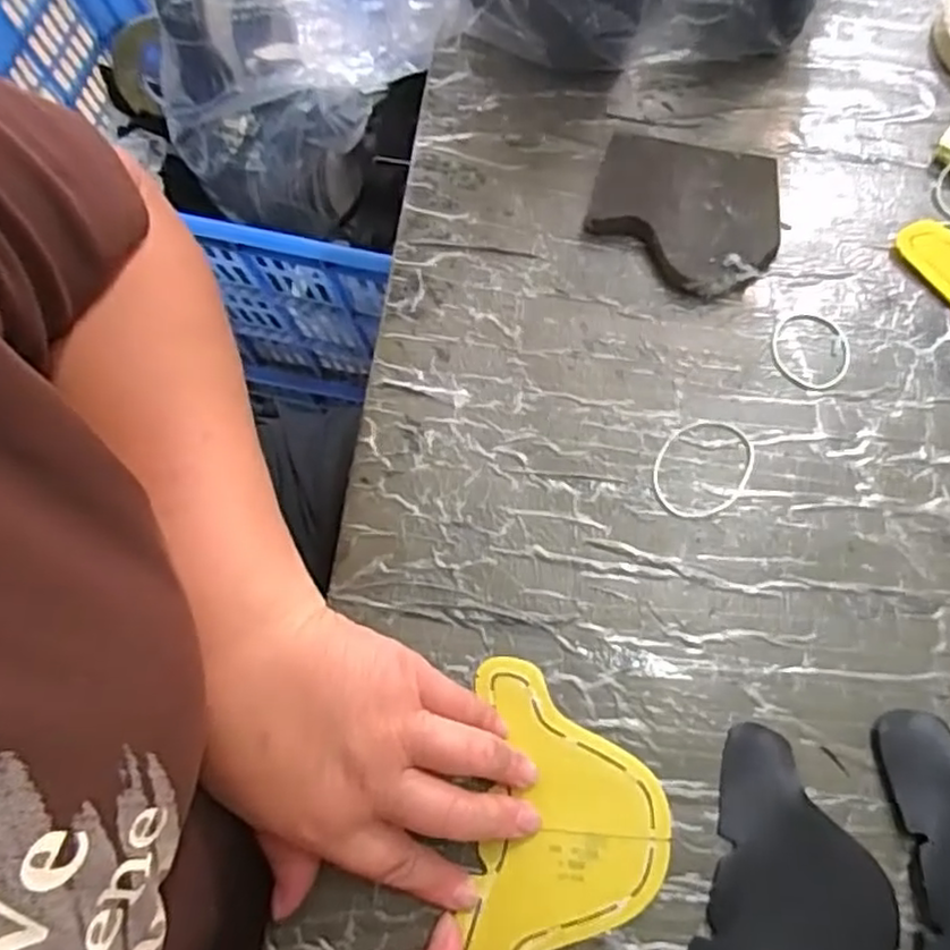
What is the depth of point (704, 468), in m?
0.40
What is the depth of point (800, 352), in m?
0.42
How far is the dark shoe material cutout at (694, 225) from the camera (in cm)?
43.9
